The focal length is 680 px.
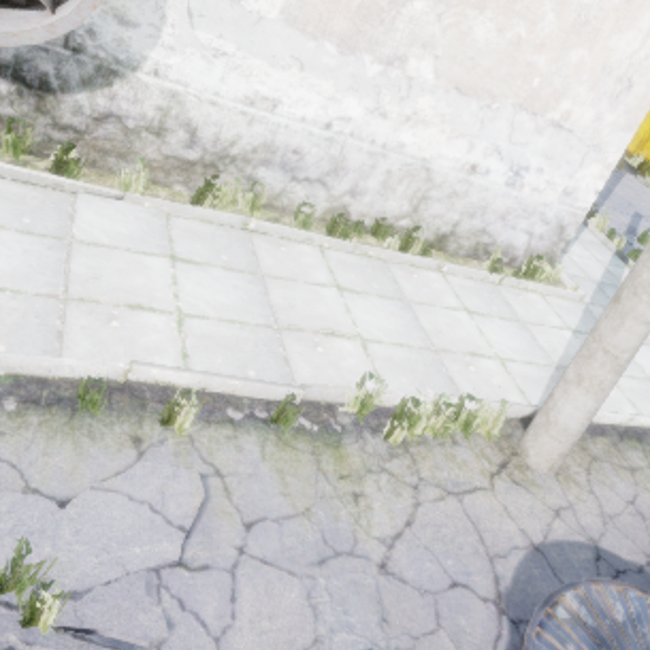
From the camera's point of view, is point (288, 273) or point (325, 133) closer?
point (288, 273)

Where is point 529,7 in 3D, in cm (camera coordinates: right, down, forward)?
(278, -434, 851)

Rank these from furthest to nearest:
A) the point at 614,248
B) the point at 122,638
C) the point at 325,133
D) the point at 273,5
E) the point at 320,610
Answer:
the point at 614,248 > the point at 325,133 > the point at 273,5 > the point at 320,610 > the point at 122,638

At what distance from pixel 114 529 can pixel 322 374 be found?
266cm

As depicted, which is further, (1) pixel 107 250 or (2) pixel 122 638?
(1) pixel 107 250

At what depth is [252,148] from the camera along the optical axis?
8.97 meters

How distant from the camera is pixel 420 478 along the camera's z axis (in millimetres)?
6329

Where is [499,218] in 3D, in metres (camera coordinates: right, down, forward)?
(2.86, -1.74, 10.67)

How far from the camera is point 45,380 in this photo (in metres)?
5.77

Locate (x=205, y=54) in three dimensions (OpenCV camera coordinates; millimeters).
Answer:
(-1386, -3235, 8089)

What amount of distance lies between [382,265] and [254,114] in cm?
267

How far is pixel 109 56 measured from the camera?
791 centimetres

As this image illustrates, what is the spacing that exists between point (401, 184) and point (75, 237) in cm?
450

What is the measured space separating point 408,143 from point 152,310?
445 centimetres

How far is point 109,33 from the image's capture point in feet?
25.4

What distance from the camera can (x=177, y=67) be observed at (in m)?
8.13

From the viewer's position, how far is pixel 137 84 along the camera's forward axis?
8.16 m

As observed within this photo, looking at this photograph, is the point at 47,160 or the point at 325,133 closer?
the point at 47,160

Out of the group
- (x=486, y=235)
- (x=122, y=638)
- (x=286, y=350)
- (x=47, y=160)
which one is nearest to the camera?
(x=122, y=638)

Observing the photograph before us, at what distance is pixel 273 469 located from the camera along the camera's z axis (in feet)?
19.1

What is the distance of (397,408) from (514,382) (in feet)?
7.32

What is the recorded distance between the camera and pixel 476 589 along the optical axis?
5.53m

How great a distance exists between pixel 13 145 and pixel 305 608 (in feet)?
20.0
